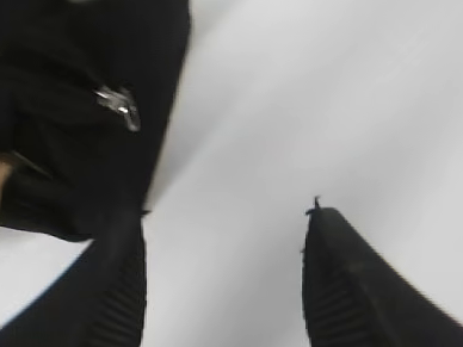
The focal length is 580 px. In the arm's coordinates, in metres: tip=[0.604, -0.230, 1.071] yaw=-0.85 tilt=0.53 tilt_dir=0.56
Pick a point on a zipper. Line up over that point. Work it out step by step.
Zipper: pixel (121, 105)
Spot straight below the gripper: (180, 212)
Gap right in the image ≈ -0.036 m
Gap up in the image ≈ 0.062 m
Image right, in the arm's axes = (cos(yaw), sin(yaw)) = (cos(-0.85), sin(-0.85)) = (0.660, -0.751)
Image up, in the arm's axes = (-sin(yaw), cos(yaw)) = (0.751, 0.660)
Move = gap right * image right + gap up * image up = -0.036 * (0.660, -0.751) + 0.062 * (0.751, 0.660) = (0.023, 0.068) m
New position = tip + move = (0.604, -0.230) + (0.023, 0.068) = (0.627, -0.162) m
Distance to move = sqrt(0.023^2 + 0.068^2) = 0.072 m
Lined up before the move (within 0.02 m)? 0.072 >= 0.02, so no
